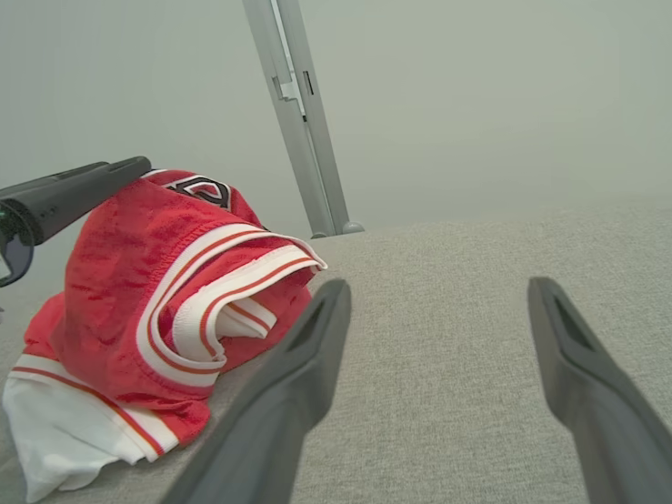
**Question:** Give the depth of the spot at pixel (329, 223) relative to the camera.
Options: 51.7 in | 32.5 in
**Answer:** 32.5 in

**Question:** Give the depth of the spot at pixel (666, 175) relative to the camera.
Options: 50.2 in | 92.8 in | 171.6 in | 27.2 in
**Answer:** 27.2 in

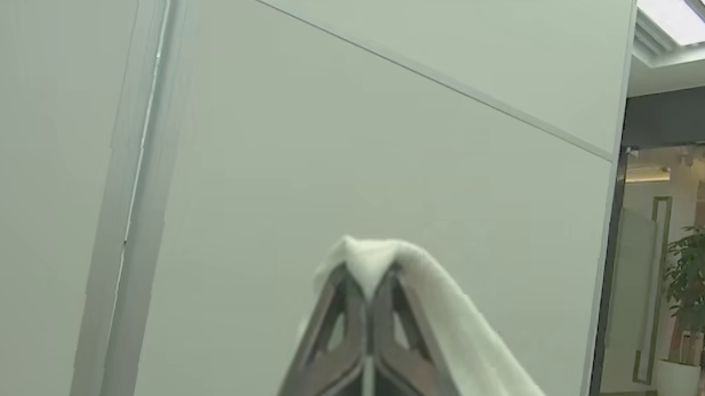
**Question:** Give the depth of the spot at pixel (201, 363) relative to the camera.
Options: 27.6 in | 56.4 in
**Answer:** 27.6 in

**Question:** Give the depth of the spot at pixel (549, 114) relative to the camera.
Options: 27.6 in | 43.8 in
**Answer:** 43.8 in

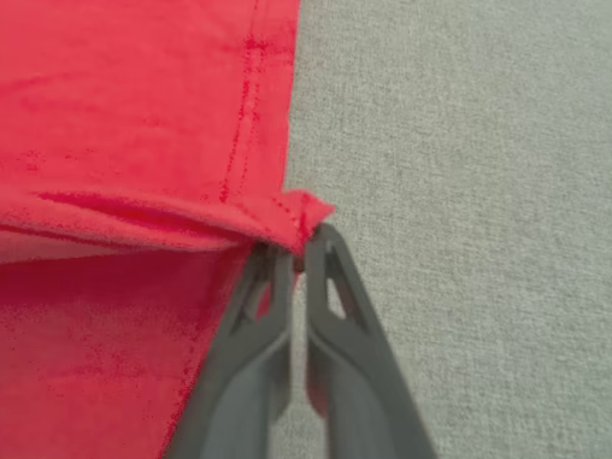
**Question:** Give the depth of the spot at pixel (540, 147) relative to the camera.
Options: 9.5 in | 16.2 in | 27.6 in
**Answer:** 9.5 in

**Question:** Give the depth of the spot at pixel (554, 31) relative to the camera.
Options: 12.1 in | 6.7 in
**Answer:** 12.1 in

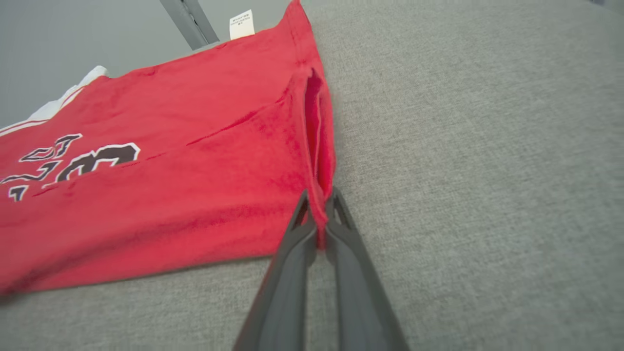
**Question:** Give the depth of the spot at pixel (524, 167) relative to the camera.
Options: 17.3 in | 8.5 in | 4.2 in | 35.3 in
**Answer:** 4.2 in

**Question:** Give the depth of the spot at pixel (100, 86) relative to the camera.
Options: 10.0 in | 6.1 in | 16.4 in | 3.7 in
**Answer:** 10.0 in

